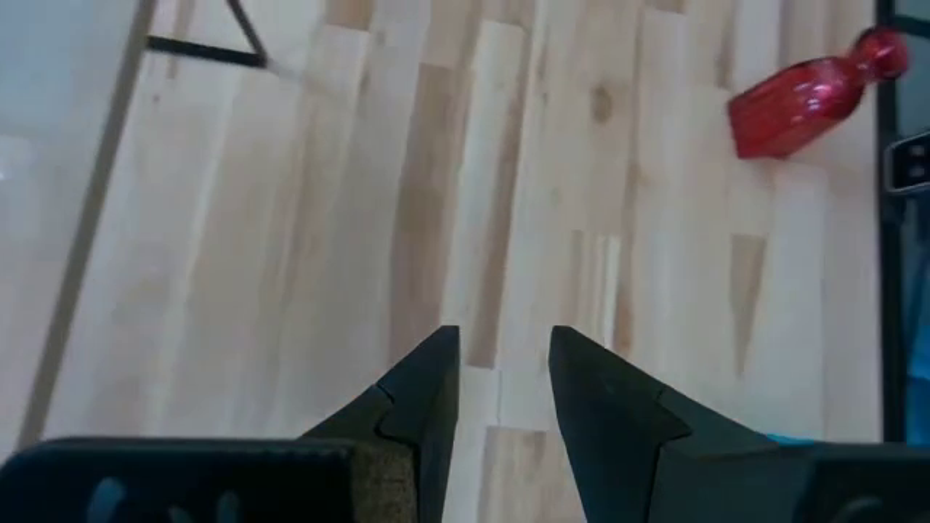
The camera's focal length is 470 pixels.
### need to line up on the red vase, how much each way
(Unit: metres) No need to be exact.
0.23 meters to the right / 0.05 meters up

### Still short of the red vase after the jaws advance 0.2 meters straight ahead?
Yes

